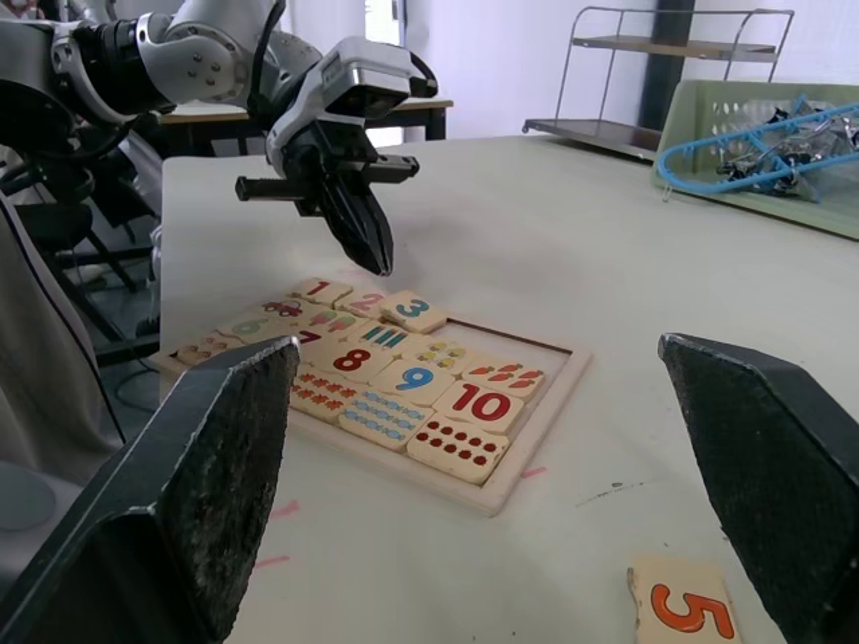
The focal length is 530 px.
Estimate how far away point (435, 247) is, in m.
0.423
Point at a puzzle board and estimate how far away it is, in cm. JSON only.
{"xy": [561, 365], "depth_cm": 27.0}
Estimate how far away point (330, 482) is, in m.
0.200
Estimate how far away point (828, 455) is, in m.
0.060
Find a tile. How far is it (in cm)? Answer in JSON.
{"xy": [458, 448], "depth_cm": 20.9}
